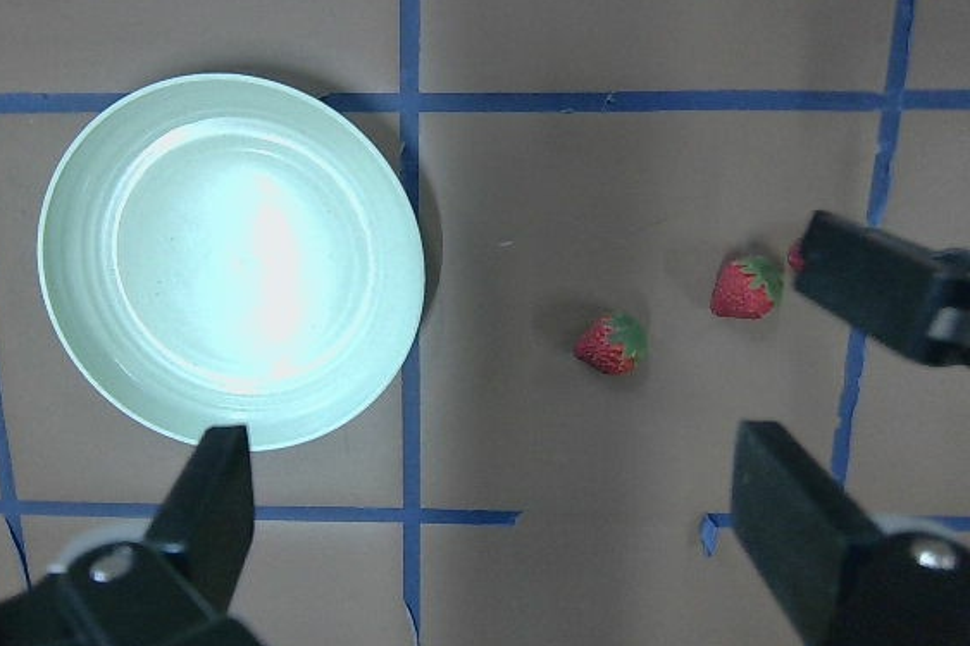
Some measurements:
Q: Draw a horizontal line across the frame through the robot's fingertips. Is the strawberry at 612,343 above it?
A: yes
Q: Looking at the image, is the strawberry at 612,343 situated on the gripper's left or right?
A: right
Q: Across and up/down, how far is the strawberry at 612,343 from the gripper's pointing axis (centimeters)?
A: 7.4 cm to the right; 6.0 cm down
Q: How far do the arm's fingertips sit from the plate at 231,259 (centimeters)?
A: 29.1 cm
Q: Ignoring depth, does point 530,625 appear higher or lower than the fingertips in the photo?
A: lower
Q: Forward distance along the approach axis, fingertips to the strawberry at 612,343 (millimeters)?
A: 244 mm
